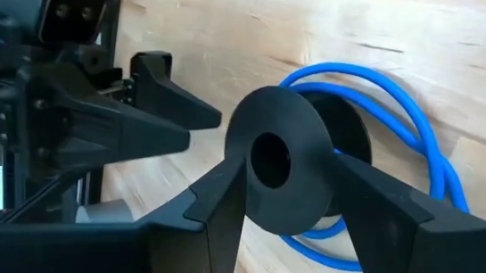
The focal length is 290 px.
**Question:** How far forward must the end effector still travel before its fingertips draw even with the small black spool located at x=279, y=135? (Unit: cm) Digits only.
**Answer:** 2.1

